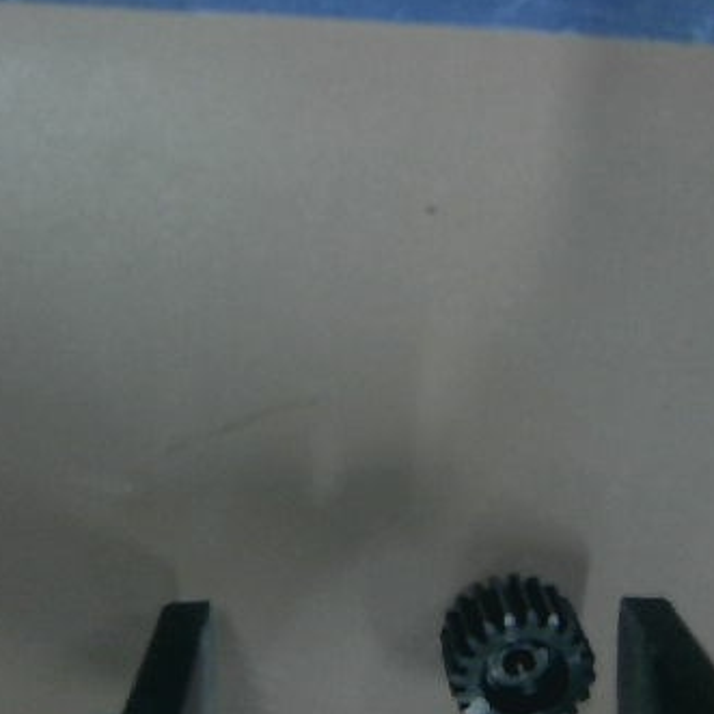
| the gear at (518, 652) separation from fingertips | 2 centimeters |
